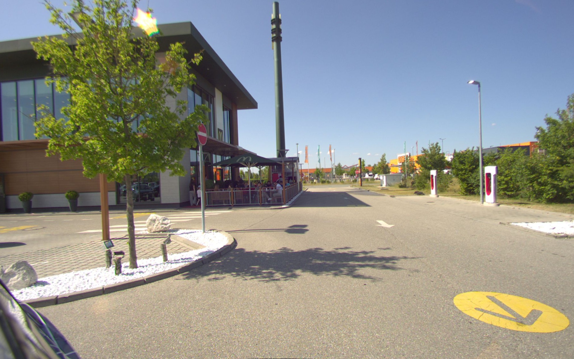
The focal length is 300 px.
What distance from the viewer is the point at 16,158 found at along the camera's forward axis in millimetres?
18079

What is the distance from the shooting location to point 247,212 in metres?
14.0

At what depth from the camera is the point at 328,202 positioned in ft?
60.7

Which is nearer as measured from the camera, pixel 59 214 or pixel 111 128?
pixel 111 128

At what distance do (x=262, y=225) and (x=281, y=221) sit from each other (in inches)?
40.5

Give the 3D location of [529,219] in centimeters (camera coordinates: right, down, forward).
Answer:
(805, 131, 974)

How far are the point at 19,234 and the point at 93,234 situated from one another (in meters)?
3.63

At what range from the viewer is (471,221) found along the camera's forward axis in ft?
31.7

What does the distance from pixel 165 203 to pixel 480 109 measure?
1746 centimetres

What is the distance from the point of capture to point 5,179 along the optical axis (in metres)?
18.1

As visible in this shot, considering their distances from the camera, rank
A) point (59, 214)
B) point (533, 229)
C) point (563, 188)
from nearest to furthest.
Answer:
point (533, 229), point (563, 188), point (59, 214)

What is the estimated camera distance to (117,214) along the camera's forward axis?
1590 centimetres

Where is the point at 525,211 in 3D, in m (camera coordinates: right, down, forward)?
(9.50, 1.24, 11.68)

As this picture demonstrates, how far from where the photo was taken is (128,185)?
5073mm

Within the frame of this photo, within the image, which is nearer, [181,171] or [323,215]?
[181,171]

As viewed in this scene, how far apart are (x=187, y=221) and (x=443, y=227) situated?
29.1 feet

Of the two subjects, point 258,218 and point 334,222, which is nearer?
point 334,222

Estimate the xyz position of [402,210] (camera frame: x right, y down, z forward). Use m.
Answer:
(5.43, 1.40, 13.51)

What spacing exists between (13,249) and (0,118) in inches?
618

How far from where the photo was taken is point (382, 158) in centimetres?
5177

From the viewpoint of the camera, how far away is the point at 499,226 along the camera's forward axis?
8.81m

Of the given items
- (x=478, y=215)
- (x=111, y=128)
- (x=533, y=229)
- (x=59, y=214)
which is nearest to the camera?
(x=111, y=128)

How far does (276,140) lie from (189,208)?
1690 cm
